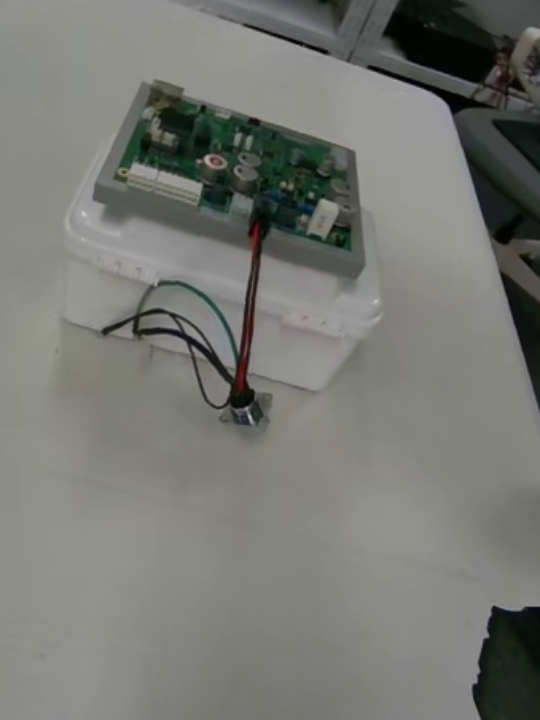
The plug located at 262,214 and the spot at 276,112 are 53.7 cm apart.
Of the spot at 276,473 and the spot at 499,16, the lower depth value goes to the spot at 276,473.
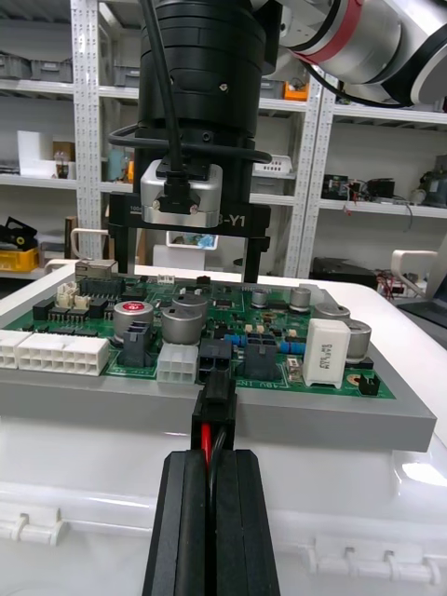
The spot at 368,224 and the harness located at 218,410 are 302.6 cm apart.
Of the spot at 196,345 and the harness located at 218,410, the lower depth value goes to the harness located at 218,410.
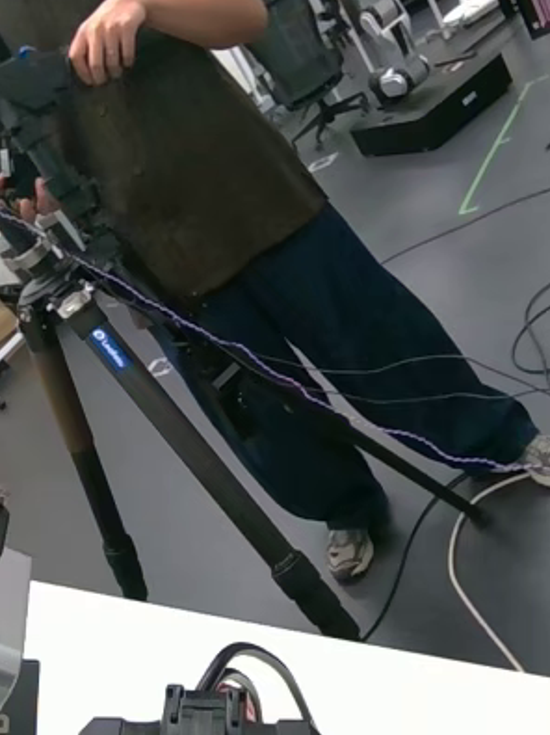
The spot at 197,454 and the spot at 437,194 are 257.9 cm apart.
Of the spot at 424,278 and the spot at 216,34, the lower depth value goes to the spot at 216,34.
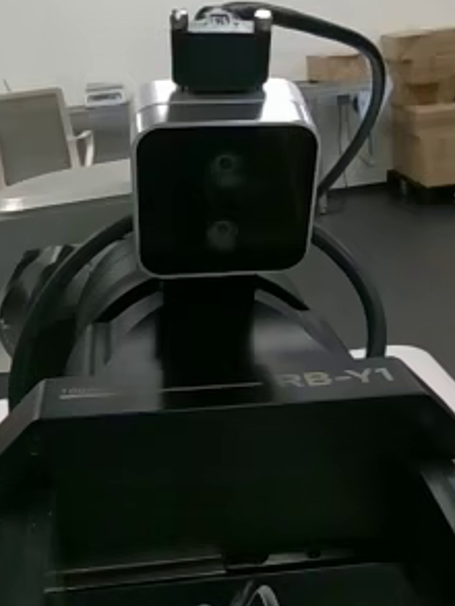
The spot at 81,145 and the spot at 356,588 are 447.7 cm apart.
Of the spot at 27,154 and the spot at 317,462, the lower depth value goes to the spot at 317,462.
